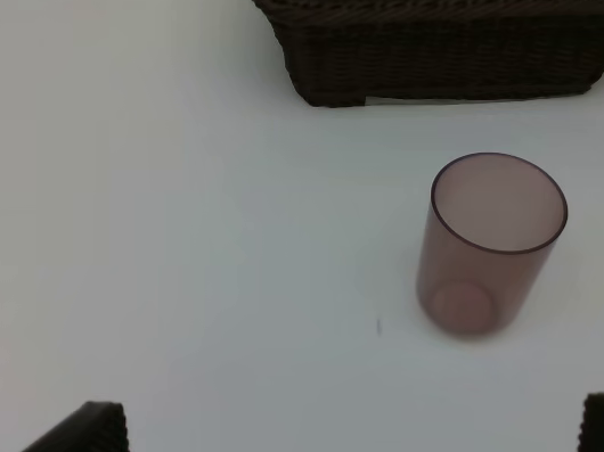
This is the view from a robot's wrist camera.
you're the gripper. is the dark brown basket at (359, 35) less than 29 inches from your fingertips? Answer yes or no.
Yes.
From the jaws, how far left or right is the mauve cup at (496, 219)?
Right 3.6 inches.
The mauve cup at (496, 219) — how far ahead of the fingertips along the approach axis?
10.5 inches.
